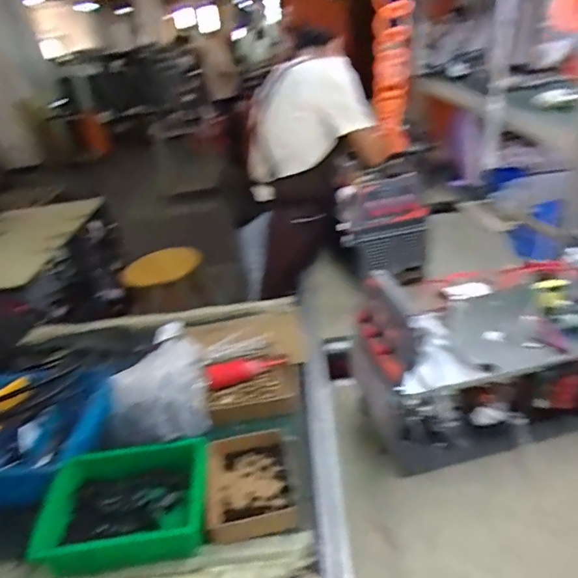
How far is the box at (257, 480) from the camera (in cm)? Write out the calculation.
Opposite edges: (251, 432), (251, 538)
Actual span ≈ 17.9 cm
Apparent span = 538 - 432 = 106 px
Focal length ≈ 470 px
Distance = focal length · actual span / apparent span = 470 · 17.9 / 106 = 79.4 cm
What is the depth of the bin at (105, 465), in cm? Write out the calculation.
Opposite edges: (34, 523), (205, 498)
Actual span ≈ 27.5 cm
Apparent span = √((205 - 34)² + (523 - 498)²) = 173 px
Distance = focal length · actual span / apparent span = 470 · 27.5 / 173 = 74.7 cm
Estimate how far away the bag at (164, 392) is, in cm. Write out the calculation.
Opposite edges: (164, 325), (164, 442)
Actual span ≈ 21.5 cm
Apparent span = 442 - 325 = 117 px
Distance = focal length · actual span / apparent span = 470 · 21.5 / 117 = 86.4 cm
